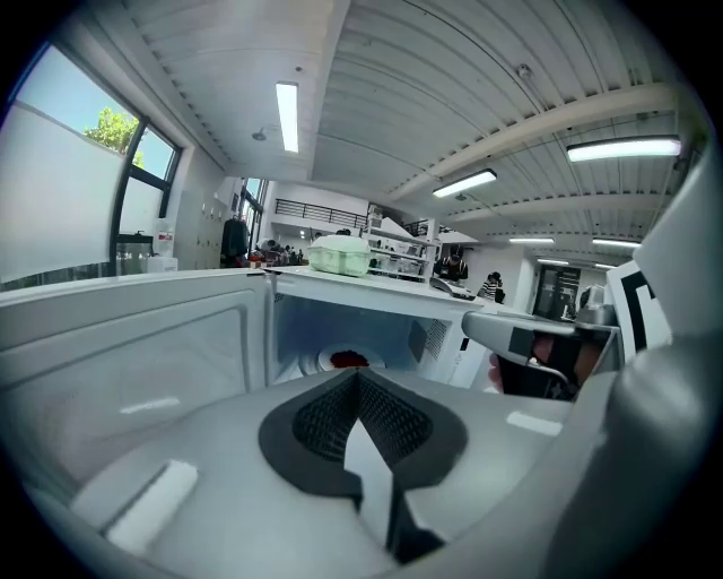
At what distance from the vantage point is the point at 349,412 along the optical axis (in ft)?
0.305

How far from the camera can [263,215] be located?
417.7 centimetres

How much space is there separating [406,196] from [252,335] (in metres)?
4.274

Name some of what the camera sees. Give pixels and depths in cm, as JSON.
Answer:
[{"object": "food", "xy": [348, 359], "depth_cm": 38.5}]

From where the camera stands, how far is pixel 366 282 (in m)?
0.265

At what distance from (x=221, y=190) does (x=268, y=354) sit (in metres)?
4.151

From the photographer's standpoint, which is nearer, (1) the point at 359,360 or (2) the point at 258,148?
(1) the point at 359,360

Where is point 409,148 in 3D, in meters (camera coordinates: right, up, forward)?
(0.745, 2.057, 2.066)

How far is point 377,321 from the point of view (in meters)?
0.527

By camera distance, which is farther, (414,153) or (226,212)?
(226,212)

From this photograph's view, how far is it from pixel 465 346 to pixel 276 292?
309mm

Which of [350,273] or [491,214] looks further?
[491,214]

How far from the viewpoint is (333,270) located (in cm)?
28.3

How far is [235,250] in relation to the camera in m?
3.144

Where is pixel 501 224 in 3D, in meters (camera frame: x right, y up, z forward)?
(3.674, 1.631, 3.527)

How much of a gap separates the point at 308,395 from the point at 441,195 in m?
3.500

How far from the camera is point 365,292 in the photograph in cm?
23.8

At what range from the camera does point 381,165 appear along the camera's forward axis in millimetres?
2661
